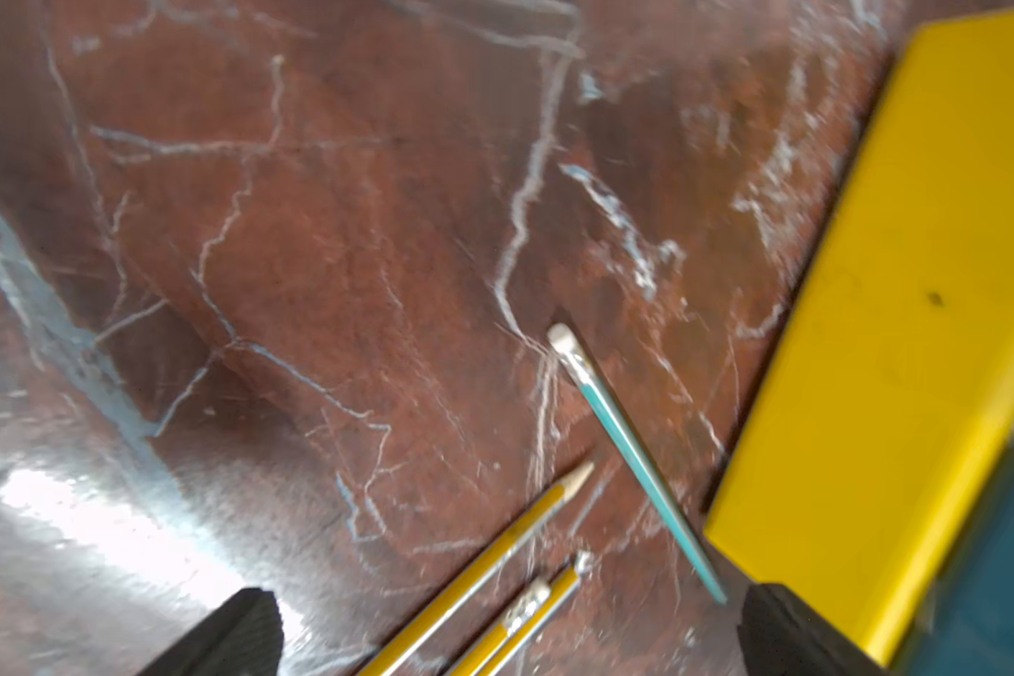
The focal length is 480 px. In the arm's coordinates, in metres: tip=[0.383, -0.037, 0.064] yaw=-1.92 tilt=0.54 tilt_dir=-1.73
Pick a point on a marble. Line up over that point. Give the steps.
Marble: at (241, 167)
Where the gripper would land: (415, 466)
Error right in the picture ≈ -0.030 m
Error up in the picture ≈ 0.076 m
Picture right, in the arm's axes = (cos(yaw), sin(yaw)) = (cos(-1.92), sin(-1.92)) = (-0.342, -0.940)
Picture up, in the arm's axes = (-sin(yaw), cos(yaw)) = (0.940, -0.342)
Move = error right × picture right + error up × picture up = -0.030 × (-0.342, -0.940) + 0.076 × (0.940, -0.342) = (0.082, 0.002) m
Goal = tip + move = (0.383, -0.037) + (0.082, 0.002) = (0.465, -0.035) m
Length of the move = √(0.082² + 0.002²) = 0.082 m
Lined up to begin with (within 0.02 m)? 0.082 ≥ 0.02, so no
